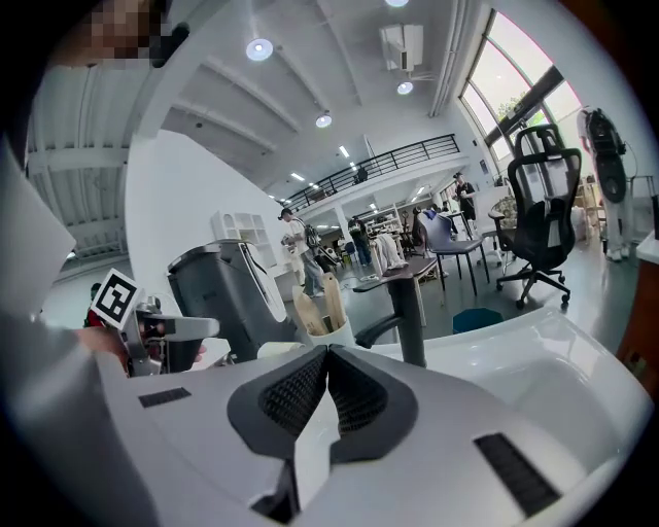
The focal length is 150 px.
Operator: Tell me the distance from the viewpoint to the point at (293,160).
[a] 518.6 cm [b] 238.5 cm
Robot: a
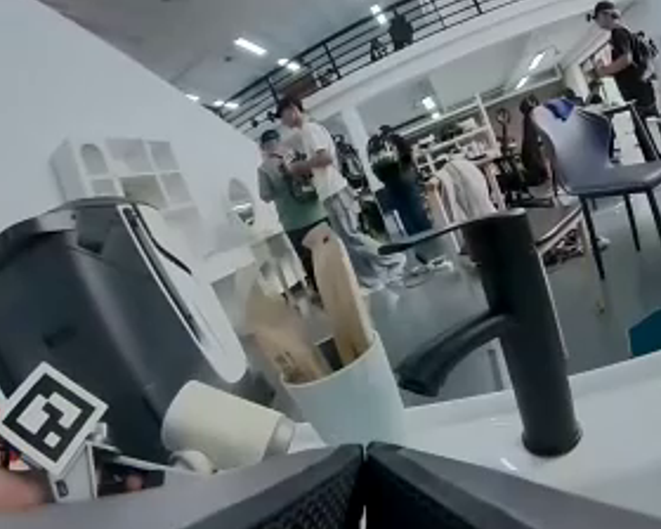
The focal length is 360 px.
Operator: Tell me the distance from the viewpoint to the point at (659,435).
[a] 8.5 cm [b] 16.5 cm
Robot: b
